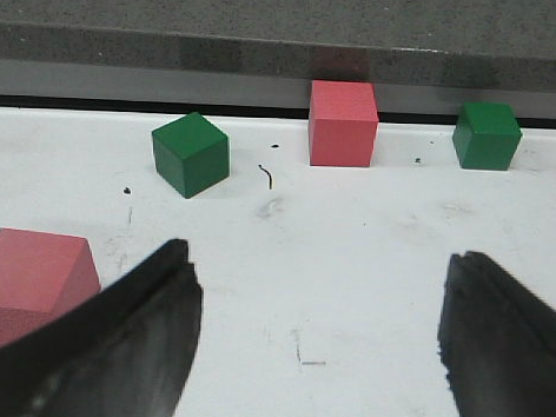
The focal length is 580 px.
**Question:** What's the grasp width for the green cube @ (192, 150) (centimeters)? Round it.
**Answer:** 7

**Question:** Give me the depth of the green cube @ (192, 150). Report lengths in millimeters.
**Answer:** 492

